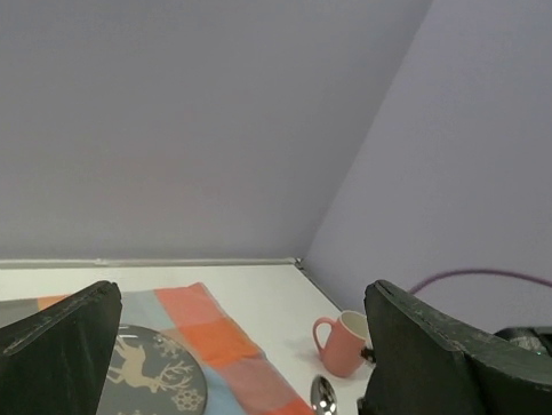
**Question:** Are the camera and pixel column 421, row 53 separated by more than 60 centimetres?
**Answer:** Yes.

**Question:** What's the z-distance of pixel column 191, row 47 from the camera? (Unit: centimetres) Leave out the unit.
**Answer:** 74.4

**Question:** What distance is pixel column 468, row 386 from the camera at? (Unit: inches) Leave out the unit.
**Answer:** 3.1

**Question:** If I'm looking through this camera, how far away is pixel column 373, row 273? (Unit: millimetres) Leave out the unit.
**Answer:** 1052

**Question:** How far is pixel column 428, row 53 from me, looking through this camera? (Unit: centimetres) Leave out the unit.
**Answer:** 98.3

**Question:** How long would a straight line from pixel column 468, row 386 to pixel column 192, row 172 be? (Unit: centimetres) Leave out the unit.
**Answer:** 82.3

